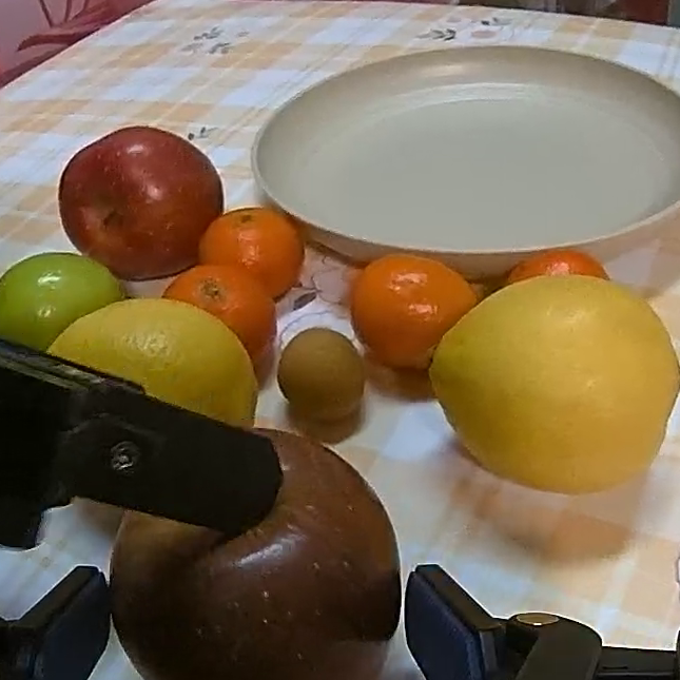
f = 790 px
Does the smaller kiwi have a width larger than 3.8 centimeters?
=> No.
If I'm looking through this camera, how far away is the smaller kiwi?
=> It's 23.1 centimeters away.
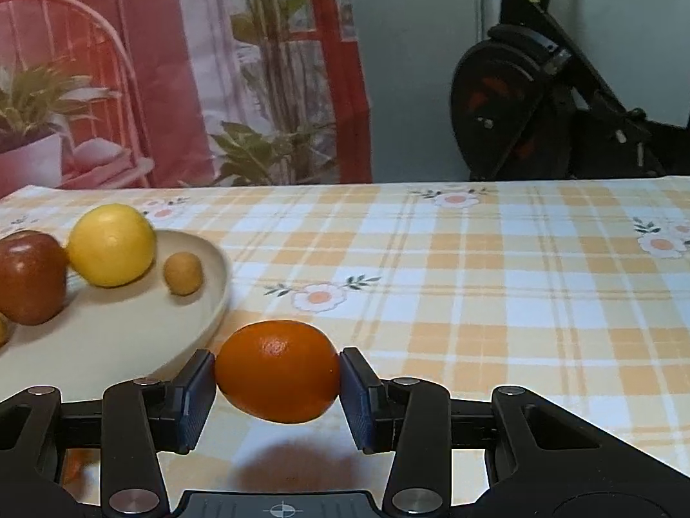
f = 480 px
Does the yellow fruit at (111,246) have a width larger than 10 centimeters?
=> No.
If I'm looking through this camera, how far away is the yellow fruit at (111,246)?
=> It's 29.8 centimeters away.
